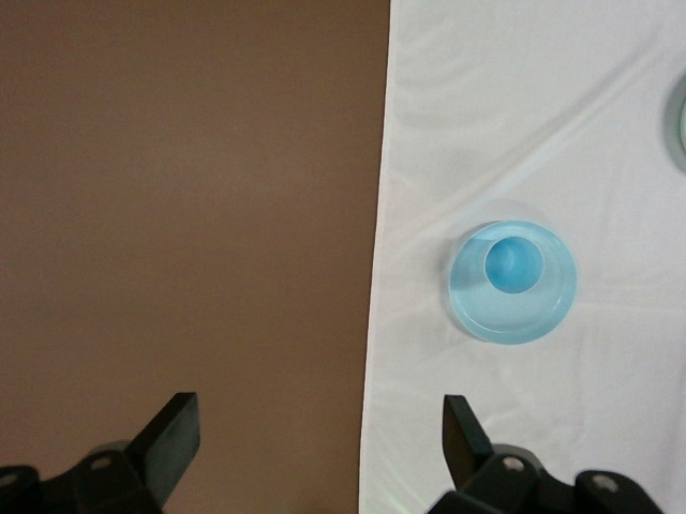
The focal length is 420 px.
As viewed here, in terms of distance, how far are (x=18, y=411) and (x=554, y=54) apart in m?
0.985

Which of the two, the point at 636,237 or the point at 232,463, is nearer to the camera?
the point at 636,237

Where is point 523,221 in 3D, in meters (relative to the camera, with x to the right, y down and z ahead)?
(0.257, -0.059, 0.600)

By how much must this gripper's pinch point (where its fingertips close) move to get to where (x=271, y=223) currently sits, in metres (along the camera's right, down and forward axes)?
(-0.101, -0.119, 0.454)

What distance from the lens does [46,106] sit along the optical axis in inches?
24.04

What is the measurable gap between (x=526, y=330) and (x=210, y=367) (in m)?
0.486

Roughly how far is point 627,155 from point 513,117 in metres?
0.170

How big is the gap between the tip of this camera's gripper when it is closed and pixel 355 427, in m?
0.527

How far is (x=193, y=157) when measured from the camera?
2.006 ft

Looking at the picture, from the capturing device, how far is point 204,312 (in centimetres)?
63.9

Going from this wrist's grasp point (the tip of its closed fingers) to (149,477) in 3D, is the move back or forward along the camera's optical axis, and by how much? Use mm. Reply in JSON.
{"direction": "back", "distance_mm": 49}

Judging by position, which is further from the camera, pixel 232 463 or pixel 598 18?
pixel 232 463

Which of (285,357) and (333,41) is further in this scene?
(285,357)

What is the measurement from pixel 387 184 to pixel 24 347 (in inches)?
24.76

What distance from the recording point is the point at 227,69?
59.3 centimetres

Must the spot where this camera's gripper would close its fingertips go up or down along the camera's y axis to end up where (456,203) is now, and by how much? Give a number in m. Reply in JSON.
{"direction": "up", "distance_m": 0.146}

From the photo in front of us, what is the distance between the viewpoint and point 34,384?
666 mm

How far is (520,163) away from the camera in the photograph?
0.590 m

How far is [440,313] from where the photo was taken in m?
0.623

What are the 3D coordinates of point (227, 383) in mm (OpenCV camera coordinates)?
(-187, 193, 652)

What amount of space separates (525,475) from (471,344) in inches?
21.68

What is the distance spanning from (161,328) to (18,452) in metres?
0.331

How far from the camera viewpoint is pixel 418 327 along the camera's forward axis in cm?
62.7

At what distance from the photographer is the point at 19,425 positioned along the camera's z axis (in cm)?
67.5

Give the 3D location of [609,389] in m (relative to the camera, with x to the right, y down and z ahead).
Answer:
(0.399, 0.194, 0.625)
